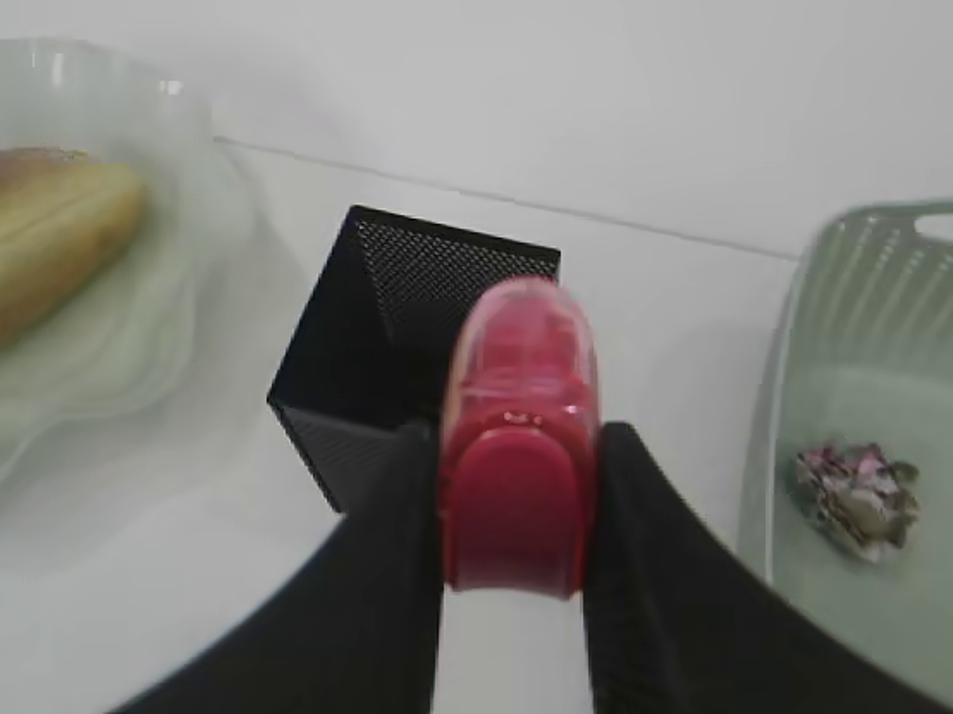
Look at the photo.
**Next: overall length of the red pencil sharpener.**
roughly 44 millimeters

